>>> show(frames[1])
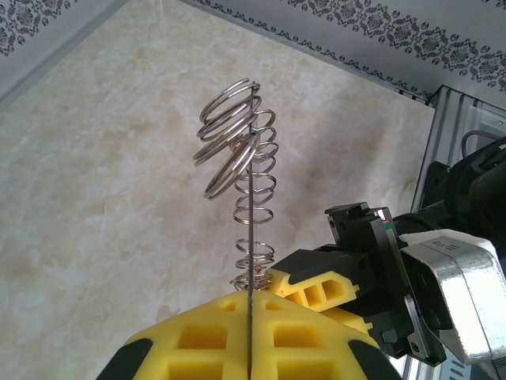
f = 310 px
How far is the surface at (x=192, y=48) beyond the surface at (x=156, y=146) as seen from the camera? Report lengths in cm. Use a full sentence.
Taking the surface at (x=156, y=146) as the reference, the surface at (x=192, y=48) is farther away by 11.2 cm.
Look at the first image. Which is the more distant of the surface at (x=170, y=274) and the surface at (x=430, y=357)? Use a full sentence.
Between the surface at (x=170, y=274) and the surface at (x=430, y=357), the greater distance from the camera belongs to the surface at (x=170, y=274).
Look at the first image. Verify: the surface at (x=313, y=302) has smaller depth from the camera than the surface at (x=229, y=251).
yes
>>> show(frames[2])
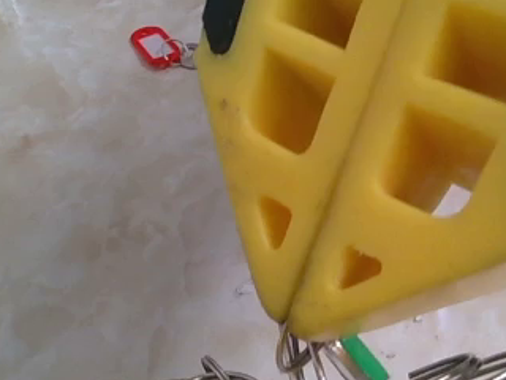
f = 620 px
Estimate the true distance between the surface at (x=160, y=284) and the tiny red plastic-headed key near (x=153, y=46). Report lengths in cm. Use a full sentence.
The distance from the surface at (x=160, y=284) to the tiny red plastic-headed key near (x=153, y=46) is 18.3 cm.
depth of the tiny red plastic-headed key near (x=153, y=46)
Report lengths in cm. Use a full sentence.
The range from the camera to the tiny red plastic-headed key near (x=153, y=46) is 40.4 cm.
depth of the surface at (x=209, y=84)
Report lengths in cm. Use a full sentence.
The surface at (x=209, y=84) sits 8.2 cm from the camera.
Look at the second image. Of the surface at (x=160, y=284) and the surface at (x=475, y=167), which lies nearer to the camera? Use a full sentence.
Of the surface at (x=160, y=284) and the surface at (x=475, y=167), the one in front from the camera's view is the surface at (x=475, y=167).
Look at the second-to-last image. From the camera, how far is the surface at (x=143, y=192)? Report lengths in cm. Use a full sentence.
Seen from the camera, the surface at (x=143, y=192) lies at a depth of 49.3 cm.
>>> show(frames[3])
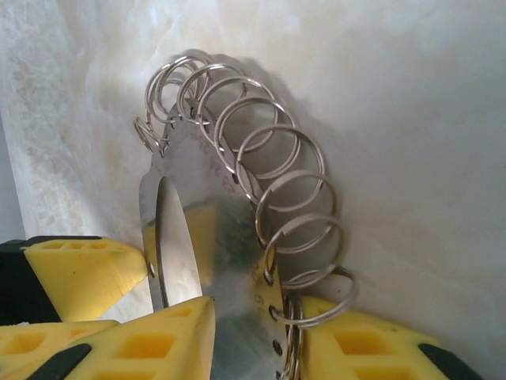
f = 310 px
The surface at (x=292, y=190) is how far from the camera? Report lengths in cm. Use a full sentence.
The range from the camera to the surface at (x=292, y=190) is 9.1 cm.
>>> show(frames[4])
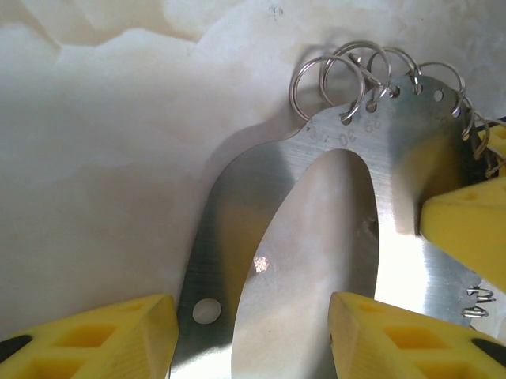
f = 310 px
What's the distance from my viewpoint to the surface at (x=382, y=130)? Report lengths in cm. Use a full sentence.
The surface at (x=382, y=130) has a depth from the camera of 12.3 cm.
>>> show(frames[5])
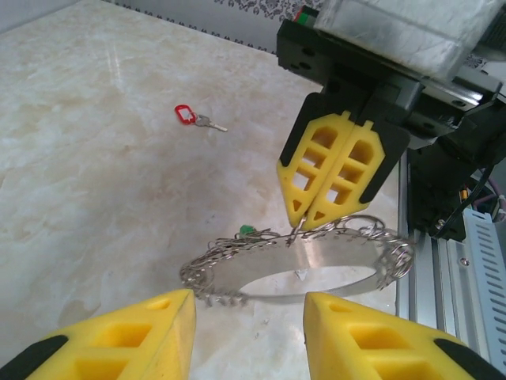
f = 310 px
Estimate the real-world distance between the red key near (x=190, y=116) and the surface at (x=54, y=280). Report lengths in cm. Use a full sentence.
The direct distance between the red key near (x=190, y=116) and the surface at (x=54, y=280) works out to 27.9 cm.
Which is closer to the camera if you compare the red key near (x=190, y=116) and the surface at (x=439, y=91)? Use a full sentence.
Comparing how far the red key near (x=190, y=116) and the surface at (x=439, y=91) are from the camera, the nearer is the surface at (x=439, y=91).
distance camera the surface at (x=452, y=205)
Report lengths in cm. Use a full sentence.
From the lens, the surface at (x=452, y=205) is about 41.3 cm away.
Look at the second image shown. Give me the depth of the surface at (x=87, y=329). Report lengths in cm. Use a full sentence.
The image puts the surface at (x=87, y=329) at a depth of 26.5 cm.
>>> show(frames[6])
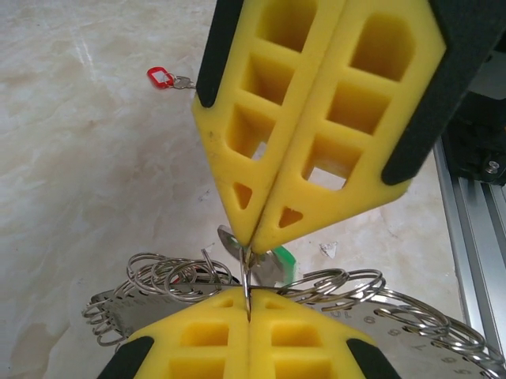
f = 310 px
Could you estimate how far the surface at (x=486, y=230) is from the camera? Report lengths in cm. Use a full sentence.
Looking through the camera, the surface at (x=486, y=230) is about 27.3 cm away.
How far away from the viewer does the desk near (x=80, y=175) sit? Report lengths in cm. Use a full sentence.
The camera sees the desk near (x=80, y=175) at a depth of 28.2 cm.
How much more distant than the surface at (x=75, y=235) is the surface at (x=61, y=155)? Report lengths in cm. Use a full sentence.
Relative to the camera, the surface at (x=61, y=155) is deeper than the surface at (x=75, y=235) by 5.2 cm.
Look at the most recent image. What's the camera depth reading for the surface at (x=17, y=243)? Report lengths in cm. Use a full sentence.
Relative to the camera, the surface at (x=17, y=243) sits at a depth of 23.6 cm.
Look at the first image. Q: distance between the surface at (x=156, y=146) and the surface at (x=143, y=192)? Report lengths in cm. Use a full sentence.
A straight line from the surface at (x=156, y=146) to the surface at (x=143, y=192) would be 8.8 cm long.
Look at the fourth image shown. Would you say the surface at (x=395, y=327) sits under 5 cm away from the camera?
no
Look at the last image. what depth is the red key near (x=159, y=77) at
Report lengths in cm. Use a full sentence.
The image puts the red key near (x=159, y=77) at a depth of 38.1 cm.
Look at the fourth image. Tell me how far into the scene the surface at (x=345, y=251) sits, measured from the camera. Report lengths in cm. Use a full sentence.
The surface at (x=345, y=251) lies at roughly 12.6 cm from the camera.
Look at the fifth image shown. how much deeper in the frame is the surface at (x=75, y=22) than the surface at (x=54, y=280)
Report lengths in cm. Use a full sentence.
The surface at (x=75, y=22) is farther from the camera than the surface at (x=54, y=280) by 32.3 cm.
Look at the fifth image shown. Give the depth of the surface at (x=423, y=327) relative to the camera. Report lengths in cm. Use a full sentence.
The camera is separated from the surface at (x=423, y=327) by 6.9 cm.
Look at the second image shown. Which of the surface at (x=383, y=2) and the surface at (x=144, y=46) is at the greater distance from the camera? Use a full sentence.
In terms of distance to the camera, between the surface at (x=383, y=2) and the surface at (x=144, y=46) the larger belongs to the surface at (x=144, y=46).
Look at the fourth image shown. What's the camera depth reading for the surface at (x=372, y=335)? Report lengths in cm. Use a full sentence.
The depth at the surface at (x=372, y=335) is 6.6 cm.
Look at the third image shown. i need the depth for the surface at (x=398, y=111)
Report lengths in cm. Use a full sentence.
The depth of the surface at (x=398, y=111) is 6.6 cm.
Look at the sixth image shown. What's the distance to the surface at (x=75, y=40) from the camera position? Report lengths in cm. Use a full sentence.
The distance from the camera to the surface at (x=75, y=40) is 43.0 cm.
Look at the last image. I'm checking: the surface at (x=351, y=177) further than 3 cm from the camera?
yes
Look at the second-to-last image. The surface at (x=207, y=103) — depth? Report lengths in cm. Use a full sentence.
The distance from the camera to the surface at (x=207, y=103) comes out to 49.5 cm.
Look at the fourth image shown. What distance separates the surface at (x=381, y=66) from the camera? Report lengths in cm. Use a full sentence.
The distance from the camera to the surface at (x=381, y=66) comes out to 12.3 cm.
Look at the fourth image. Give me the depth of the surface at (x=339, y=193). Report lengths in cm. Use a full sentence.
The depth at the surface at (x=339, y=193) is 12.1 cm.
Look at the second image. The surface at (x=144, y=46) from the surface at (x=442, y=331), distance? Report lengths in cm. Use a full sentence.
In the real scene, the surface at (x=144, y=46) and the surface at (x=442, y=331) are separated by 25.6 cm, point to point.
